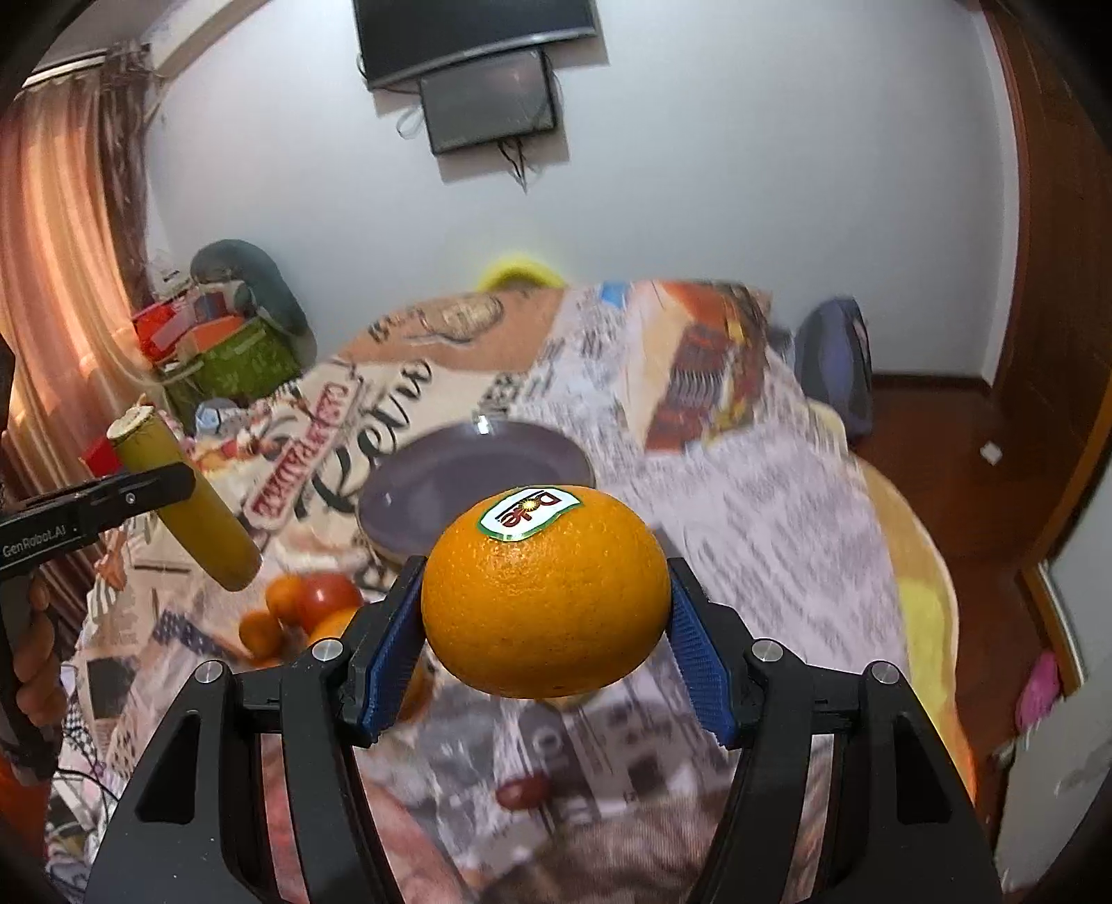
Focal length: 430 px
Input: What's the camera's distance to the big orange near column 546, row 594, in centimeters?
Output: about 8.1 cm
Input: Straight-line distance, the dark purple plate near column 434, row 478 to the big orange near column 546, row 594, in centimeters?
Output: about 31.2 cm
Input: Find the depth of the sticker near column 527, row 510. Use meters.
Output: about 0.091 m
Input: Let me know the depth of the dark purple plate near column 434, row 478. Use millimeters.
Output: about 377 mm
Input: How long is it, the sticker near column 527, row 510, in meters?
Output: about 0.019 m
